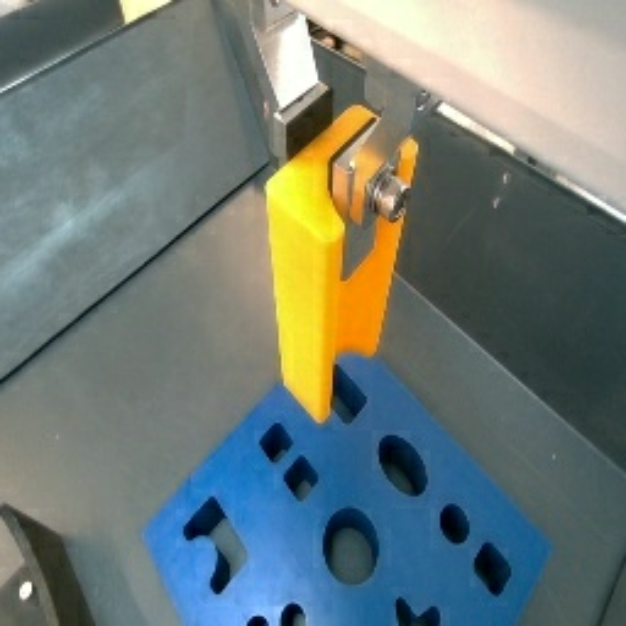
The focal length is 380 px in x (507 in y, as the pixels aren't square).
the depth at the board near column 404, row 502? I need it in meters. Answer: 0.306 meters
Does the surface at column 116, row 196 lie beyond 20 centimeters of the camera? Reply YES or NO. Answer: YES
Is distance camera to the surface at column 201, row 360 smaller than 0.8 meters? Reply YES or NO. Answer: YES
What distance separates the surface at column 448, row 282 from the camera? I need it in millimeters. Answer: 427 millimeters
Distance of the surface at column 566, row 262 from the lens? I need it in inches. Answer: 12.7 inches
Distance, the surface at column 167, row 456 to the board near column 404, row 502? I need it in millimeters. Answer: 234 millimeters
